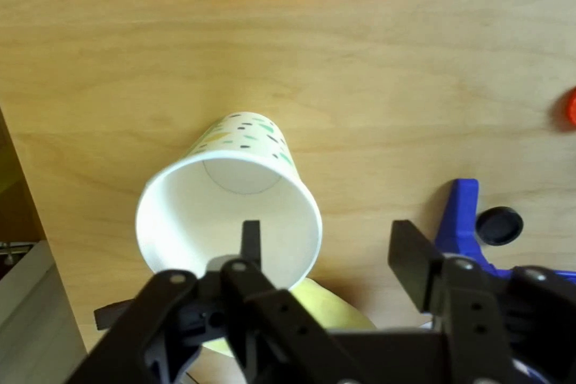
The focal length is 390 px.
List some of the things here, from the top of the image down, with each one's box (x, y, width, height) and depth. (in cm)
1. white paper cup: [136, 112, 186, 176], 24.6 cm
2. black bottle cap: [476, 206, 48, 40], 29.7 cm
3. yellow object: [203, 278, 172, 79], 30.1 cm

